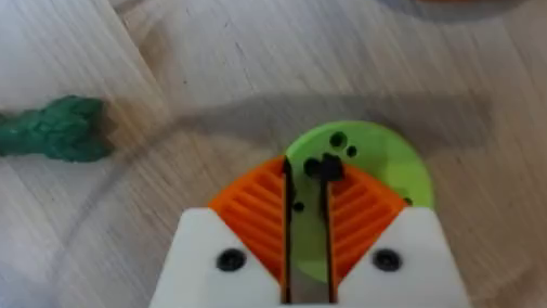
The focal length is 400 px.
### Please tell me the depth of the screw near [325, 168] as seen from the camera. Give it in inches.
About 7.1in

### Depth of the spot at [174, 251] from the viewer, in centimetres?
About 14.9cm

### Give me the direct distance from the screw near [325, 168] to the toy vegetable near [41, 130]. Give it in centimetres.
About 13.7cm

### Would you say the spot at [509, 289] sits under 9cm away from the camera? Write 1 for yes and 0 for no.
0

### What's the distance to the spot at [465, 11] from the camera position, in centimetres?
About 22.3cm

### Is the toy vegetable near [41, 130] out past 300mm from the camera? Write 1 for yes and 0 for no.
0

